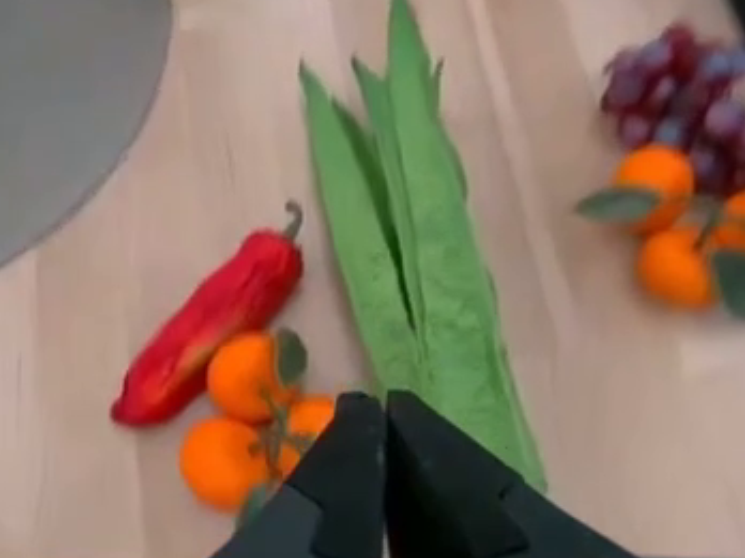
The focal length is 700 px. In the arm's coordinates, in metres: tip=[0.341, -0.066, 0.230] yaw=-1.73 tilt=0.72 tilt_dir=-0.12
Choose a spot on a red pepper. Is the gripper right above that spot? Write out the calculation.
Red pepper: at (236, 302)
Going straight down, the gripper lands at: (336, 530)
Error right in the image ~ -0.047 m
Error up in the image ~ 0.104 m
Image right, in the arm's axes = (cos(yaw), sin(yaw)) = (cos(-1.73), sin(-1.73)) = (-0.159, -0.987)
Image up, in the arm's axes = (-sin(yaw), cos(yaw)) = (0.987, -0.159)
Move = error right * image right + error up * image up = -0.047 * (-0.159, -0.987) + 0.104 * (0.987, -0.159) = (0.110, 0.030) m
Goal = tip + move = (0.341, -0.066) + (0.110, 0.030) = (0.451, -0.036) m
Length of the move = sqrt(0.110**2 + 0.030**2) = 0.114 m
Lined up (within 0.02 m)? 0.114 >= 0.02, so no
